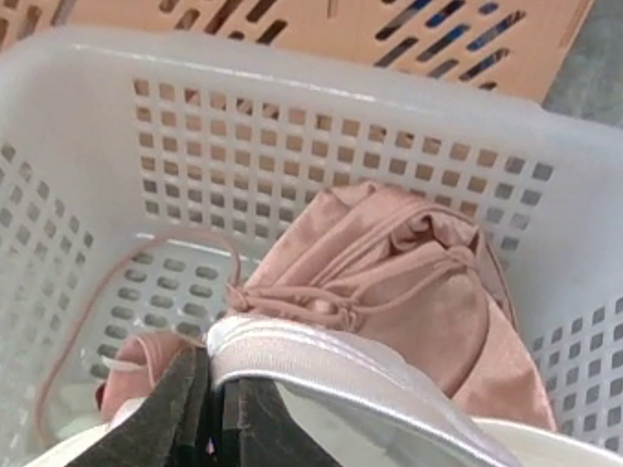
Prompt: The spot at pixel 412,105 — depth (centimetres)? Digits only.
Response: 29.2

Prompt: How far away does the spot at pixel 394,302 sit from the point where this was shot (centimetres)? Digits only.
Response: 31.5

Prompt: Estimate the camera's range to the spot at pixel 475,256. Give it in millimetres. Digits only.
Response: 310

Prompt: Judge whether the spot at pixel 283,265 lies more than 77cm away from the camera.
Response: No

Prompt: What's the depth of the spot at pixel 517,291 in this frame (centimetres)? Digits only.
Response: 34.1

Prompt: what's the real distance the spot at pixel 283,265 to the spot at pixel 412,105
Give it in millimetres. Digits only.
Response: 86

